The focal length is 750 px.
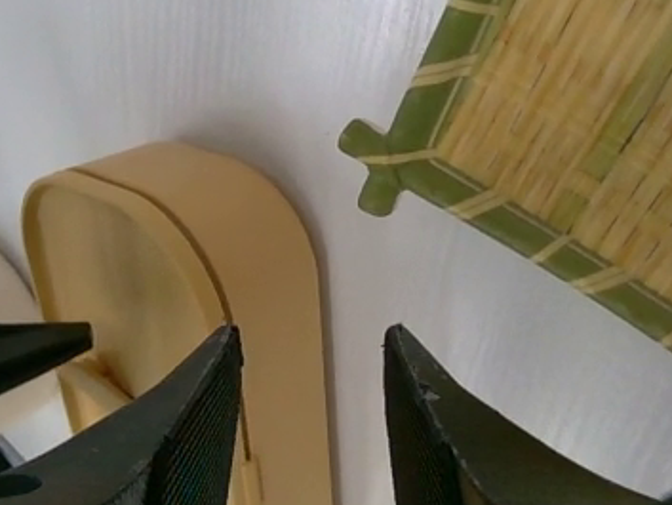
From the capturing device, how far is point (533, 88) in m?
0.16

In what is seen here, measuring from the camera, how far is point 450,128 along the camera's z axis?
0.17 m

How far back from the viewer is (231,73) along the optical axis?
236mm

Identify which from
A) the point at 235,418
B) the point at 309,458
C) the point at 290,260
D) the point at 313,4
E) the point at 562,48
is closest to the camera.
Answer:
the point at 235,418

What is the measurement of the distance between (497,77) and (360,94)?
53mm

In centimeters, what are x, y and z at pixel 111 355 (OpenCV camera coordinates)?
(-7.9, 3.6, 26.1)

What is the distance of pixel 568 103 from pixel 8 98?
274 mm

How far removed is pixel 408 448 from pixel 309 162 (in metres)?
0.14

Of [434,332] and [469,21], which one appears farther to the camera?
[434,332]

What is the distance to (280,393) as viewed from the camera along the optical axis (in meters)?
0.24

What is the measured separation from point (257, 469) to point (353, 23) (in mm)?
137

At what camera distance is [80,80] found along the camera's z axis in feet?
0.97

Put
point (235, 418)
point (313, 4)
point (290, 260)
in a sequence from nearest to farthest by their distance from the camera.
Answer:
point (235, 418)
point (313, 4)
point (290, 260)

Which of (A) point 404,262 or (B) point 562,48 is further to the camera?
(A) point 404,262

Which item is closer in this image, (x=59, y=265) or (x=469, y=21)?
(x=469, y=21)

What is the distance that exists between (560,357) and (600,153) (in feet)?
0.20

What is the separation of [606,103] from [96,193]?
14.2cm

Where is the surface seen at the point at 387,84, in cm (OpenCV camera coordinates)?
(1.4, -4.5, 19.8)

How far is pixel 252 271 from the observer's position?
0.707 ft

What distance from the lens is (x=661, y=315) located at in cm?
16.2

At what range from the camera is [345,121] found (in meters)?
0.21

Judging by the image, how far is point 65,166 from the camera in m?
0.33

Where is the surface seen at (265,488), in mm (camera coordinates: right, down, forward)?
(-23, 76, 242)
